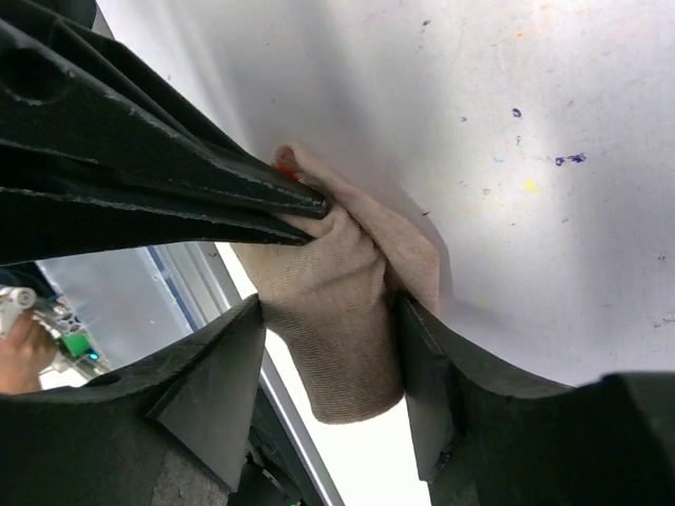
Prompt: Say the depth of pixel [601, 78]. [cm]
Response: Close to 8.3 cm.

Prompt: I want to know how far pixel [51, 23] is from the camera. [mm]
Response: 93 mm from the camera.

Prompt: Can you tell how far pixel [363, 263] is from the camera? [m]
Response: Close to 0.128 m.

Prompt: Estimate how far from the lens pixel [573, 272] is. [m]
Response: I'd say 0.106 m.

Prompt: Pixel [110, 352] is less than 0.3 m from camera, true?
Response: No

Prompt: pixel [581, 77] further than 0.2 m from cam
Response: No

